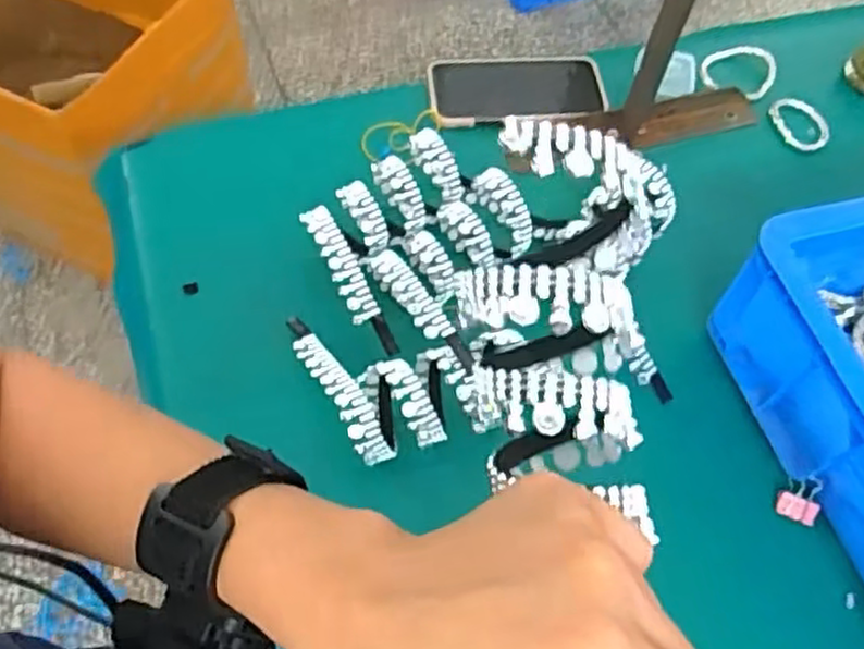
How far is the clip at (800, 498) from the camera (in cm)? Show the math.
Opposite edges: (808, 476), (808, 527)
Physical size ≈ 3.5 cm
Size in pixels = 527 - 476 = 51 px
Focal length ≈ 810 px
Depth = focal length × physical size / size in pixels = 810 × 3.5 / 51 = 55.6 cm
